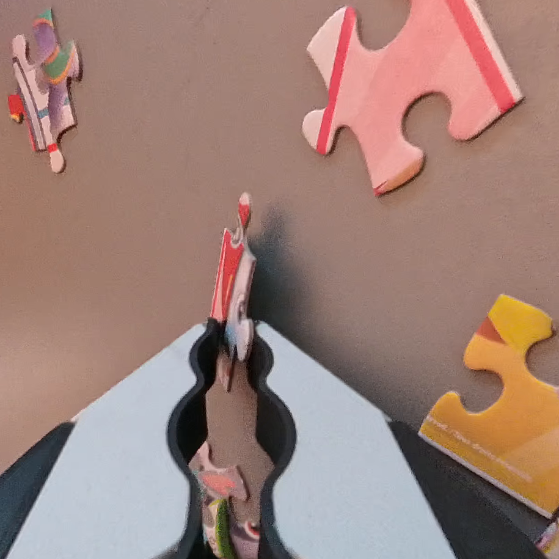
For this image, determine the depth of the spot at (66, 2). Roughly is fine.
The spot at (66, 2) sits about 7 inches away.
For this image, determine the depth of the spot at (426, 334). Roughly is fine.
The spot at (426, 334) sits about 5 inches away.
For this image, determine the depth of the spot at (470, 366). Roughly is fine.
The spot at (470, 366) sits about 5 inches away.
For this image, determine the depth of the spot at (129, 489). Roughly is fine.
The spot at (129, 489) sits about 3 inches away.
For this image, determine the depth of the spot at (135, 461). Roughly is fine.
The spot at (135, 461) sits about 3 inches away.
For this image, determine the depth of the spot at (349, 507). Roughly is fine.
The spot at (349, 507) sits about 3 inches away.
